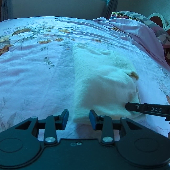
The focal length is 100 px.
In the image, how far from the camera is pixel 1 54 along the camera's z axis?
255 millimetres

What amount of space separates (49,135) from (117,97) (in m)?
0.16

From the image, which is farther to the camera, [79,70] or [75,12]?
[75,12]

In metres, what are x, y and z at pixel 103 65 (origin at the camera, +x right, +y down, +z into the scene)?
(0.047, -0.049, 0.243)

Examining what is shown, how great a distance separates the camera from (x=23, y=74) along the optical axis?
22.0cm

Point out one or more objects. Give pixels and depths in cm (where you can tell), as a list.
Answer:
- flowered bed sheet [29, 73]: 22.8 cm
- cream knitted garment [102, 83]: 18.5 cm
- crumpled pink blanket [131, 32]: 63.9 cm
- patterned pillow [151, 22]

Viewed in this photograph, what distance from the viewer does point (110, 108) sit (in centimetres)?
17.5

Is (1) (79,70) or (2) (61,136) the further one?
(1) (79,70)

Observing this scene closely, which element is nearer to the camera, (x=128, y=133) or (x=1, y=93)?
(x=128, y=133)

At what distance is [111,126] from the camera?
7.7 centimetres

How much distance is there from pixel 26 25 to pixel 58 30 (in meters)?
0.31

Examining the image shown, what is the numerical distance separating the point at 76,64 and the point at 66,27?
0.46 metres

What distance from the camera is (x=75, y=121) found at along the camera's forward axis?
145mm

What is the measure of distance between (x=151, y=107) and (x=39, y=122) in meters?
0.18

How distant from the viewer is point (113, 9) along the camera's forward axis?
1.31 meters

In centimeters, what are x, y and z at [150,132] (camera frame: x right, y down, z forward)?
(5.4, 3.8, 5.9)

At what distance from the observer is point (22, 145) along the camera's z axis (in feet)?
0.14

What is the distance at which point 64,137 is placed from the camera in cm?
14.6
